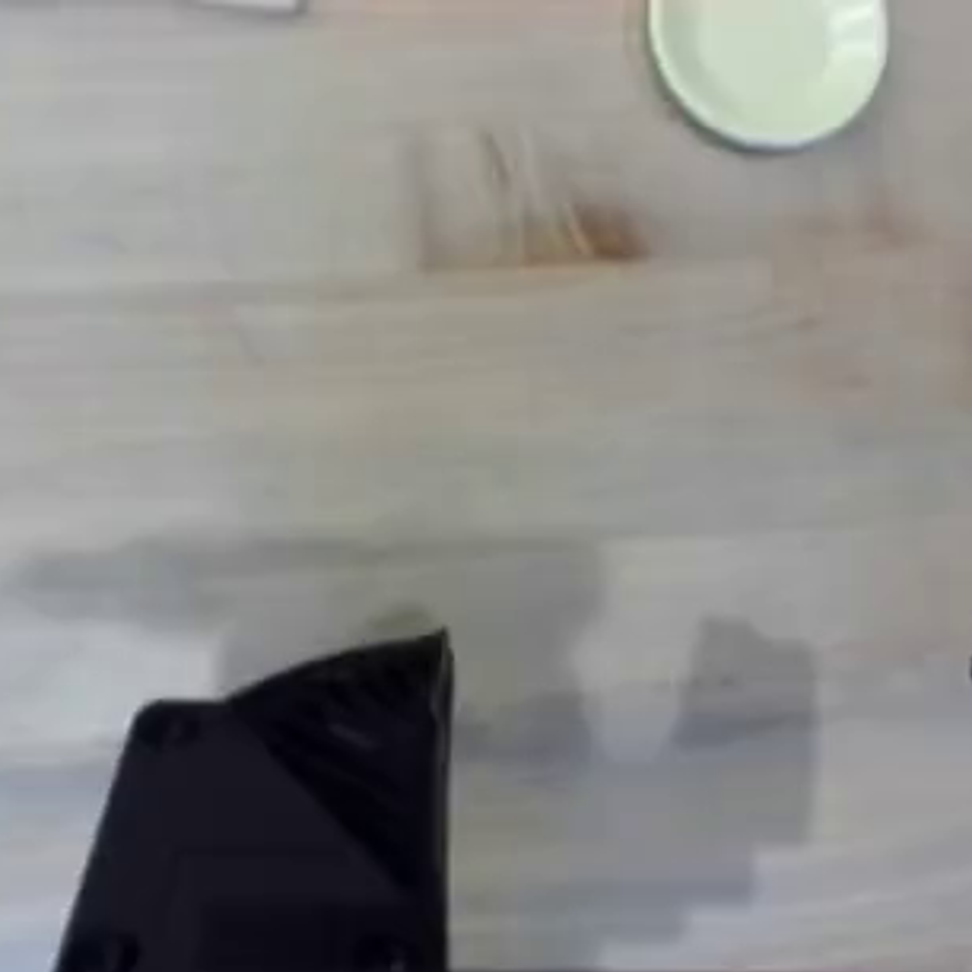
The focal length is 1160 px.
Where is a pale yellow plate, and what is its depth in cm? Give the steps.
Position in the image: (767, 61)
Edge pixels: (662, 74), (881, 74)
Apparent size = 881 − 662 = 219 px
Actual size ≈ 7.3 cm
Distance from the camera = focal length × actual size ÷ apparent size = 1160 × 7.3 ÷ 219 = 38.7 cm
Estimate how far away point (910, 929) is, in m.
0.38
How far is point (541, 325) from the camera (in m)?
0.37
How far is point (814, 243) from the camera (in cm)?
38.1
